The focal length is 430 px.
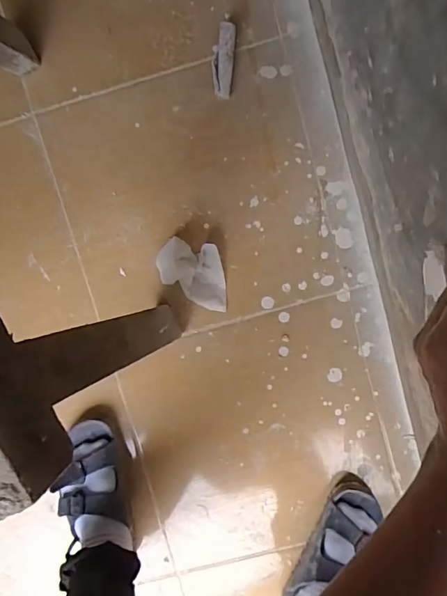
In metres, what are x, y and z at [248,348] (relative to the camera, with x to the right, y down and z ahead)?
(0.041, 0.083, 0.718)

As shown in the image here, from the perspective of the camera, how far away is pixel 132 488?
0.747 meters

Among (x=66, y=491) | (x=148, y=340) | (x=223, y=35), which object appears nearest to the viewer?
(x=148, y=340)

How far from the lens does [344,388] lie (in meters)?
0.719

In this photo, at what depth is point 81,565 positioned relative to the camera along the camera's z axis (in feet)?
1.961

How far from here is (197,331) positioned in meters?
0.718

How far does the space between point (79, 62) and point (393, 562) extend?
2.419 feet

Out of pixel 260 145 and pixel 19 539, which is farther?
pixel 19 539

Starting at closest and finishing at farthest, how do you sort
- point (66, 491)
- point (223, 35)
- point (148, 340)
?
1. point (148, 340)
2. point (223, 35)
3. point (66, 491)

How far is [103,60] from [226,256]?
353 millimetres

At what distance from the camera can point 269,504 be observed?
2.429 ft

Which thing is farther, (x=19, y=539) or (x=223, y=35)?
(x=19, y=539)

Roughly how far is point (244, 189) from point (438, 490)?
52.4 centimetres

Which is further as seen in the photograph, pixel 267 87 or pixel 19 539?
pixel 19 539

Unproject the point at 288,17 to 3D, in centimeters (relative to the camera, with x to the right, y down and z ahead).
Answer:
(9.8, -42.1, 65.4)

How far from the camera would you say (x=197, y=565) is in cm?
76.3

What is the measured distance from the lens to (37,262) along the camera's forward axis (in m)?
0.716

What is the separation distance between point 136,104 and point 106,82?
2.27 inches

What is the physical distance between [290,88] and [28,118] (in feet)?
1.350

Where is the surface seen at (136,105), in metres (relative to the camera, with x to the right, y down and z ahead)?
(-0.135, -0.299, 0.676)

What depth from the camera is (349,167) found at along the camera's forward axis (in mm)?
670

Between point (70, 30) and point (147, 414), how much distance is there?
2.026 ft

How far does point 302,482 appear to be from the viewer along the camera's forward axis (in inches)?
28.96
